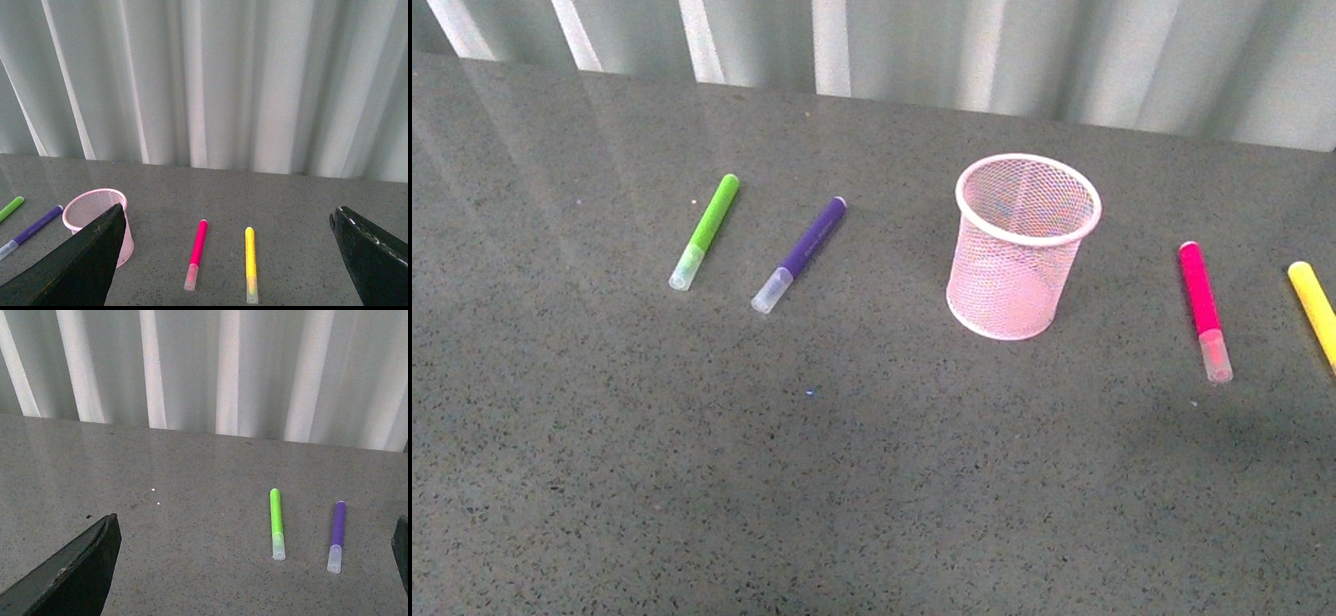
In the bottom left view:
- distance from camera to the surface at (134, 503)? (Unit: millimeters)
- 520 millimeters
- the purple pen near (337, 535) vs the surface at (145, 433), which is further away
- the surface at (145, 433)
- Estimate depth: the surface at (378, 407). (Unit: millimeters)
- 639 millimeters
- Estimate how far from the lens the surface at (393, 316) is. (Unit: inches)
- 21.8 inches
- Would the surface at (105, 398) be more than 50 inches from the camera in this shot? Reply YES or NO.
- NO
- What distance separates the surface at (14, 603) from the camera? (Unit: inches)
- 2.6 inches
